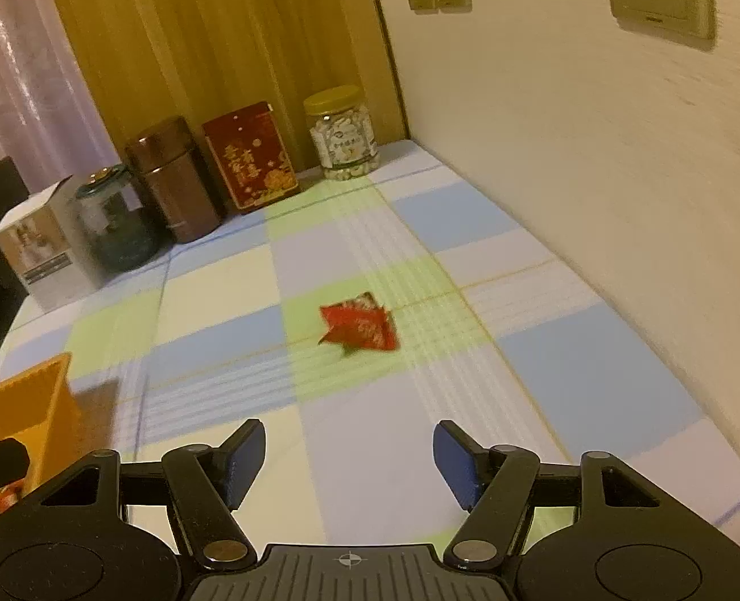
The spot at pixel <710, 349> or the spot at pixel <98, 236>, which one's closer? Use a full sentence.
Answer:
In the comparison between the spot at pixel <98, 236> and the spot at pixel <710, 349>, the closer to the camera is the spot at pixel <710, 349>.
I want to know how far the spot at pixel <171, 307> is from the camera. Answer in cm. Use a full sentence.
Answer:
The camera is separated from the spot at pixel <171, 307> by 52.2 cm.
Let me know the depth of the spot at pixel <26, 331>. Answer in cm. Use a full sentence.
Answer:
The spot at pixel <26, 331> lies at roughly 58.0 cm from the camera.
